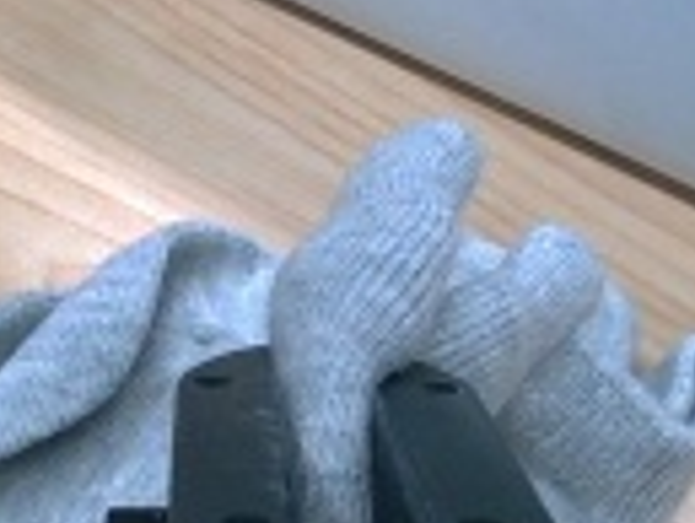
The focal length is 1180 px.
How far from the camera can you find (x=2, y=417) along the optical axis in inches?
4.76

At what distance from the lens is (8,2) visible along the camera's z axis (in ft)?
0.71

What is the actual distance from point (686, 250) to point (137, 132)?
0.09 meters

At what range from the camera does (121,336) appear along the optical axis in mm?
126

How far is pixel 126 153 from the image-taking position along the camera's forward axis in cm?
19.2

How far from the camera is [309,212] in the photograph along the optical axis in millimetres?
184

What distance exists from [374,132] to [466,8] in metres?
0.02

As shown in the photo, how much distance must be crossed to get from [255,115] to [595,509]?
0.310 ft

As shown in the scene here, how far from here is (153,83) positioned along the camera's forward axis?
0.20 meters

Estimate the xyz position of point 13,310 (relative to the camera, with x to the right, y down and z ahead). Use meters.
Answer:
(-0.039, 0.006, 0.135)

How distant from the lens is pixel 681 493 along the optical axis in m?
0.13

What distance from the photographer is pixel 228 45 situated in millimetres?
210

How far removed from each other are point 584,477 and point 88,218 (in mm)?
90

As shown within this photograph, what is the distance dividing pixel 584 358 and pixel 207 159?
0.08m

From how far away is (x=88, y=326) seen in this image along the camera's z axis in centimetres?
12.8

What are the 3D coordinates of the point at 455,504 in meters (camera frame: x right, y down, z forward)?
(0.007, 0.016, 0.077)

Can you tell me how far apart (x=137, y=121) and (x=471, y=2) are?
57 mm

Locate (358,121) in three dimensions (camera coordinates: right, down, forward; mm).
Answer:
(1, -23, 199)
